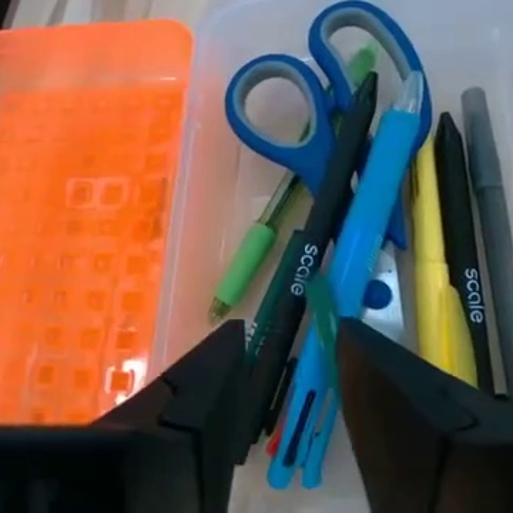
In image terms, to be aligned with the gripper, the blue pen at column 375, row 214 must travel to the left.
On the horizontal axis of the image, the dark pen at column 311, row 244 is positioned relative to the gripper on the right.
